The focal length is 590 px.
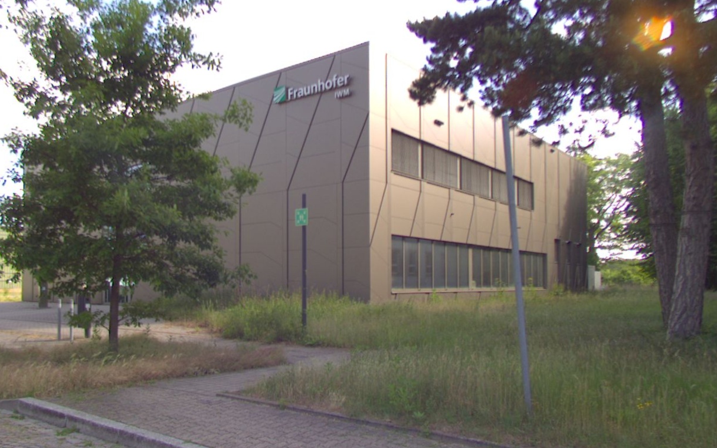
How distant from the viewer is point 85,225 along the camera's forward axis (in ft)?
29.0

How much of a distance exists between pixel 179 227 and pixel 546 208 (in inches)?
1302

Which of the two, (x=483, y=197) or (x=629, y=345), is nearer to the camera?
(x=629, y=345)

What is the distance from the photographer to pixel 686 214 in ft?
39.5

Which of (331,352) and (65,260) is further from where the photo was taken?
(331,352)

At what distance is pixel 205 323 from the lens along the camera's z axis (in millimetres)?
18109

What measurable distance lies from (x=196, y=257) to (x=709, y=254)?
9422mm

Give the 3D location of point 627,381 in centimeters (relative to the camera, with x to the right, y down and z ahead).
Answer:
(307, 178, 725)

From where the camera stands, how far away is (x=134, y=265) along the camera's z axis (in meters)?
11.4

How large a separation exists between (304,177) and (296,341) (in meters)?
10.8

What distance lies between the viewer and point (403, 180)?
24194 mm

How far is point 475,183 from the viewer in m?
30.4

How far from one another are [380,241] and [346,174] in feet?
9.17

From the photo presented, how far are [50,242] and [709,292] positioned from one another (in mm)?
12110

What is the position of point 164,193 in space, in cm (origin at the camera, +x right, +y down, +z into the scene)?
(-335, -53, 993)

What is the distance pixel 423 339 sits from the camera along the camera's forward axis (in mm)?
12430

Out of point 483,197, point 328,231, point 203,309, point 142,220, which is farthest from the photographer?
point 483,197

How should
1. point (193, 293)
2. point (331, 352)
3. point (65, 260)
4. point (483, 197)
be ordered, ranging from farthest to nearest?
point (483, 197), point (331, 352), point (193, 293), point (65, 260)

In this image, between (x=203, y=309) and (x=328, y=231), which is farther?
(x=328, y=231)

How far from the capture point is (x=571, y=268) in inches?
1710

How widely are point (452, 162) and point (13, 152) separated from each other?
2188cm

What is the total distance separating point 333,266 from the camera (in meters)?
22.5

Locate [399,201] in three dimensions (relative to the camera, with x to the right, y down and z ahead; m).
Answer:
(1.55, -0.85, 23.73)
